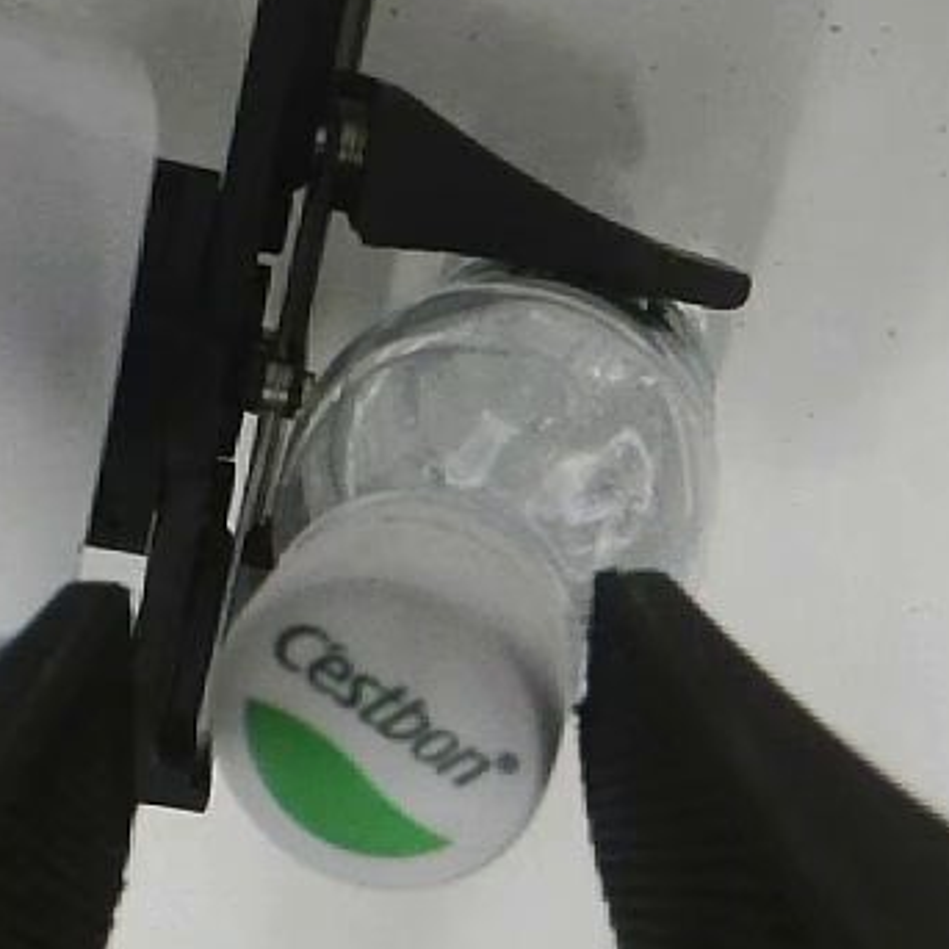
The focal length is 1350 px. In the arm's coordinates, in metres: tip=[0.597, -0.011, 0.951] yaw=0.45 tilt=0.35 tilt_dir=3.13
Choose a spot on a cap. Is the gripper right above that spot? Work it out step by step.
Cap: at (385, 729)
Going straight down, the gripper lands at: (365, 677)
Error right in the image: about 0.004 m
Error up in the image: about 0.000 m
Image right, in the arm's axes = (cos(yaw), sin(yaw)) = (cos(0.45), sin(0.45)) = (0.900, 0.435)
Image up, in the arm's axes = (-sin(yaw), cos(yaw)) = (-0.435, 0.900)
Move = error right * image right + error up * image up = 0.004 * (0.900, 0.435) + 0.000 * (-0.435, 0.900) = (0.004, 0.002) m
Target = tip + move = (0.597, -0.011) + (0.004, 0.002) = (0.601, -0.009) m
Length of the move = sqrt(0.004^2 + 0.002^2) = 0.004 m
Lined up (within 0.02 m)? 0.004 < 0.02, so yes
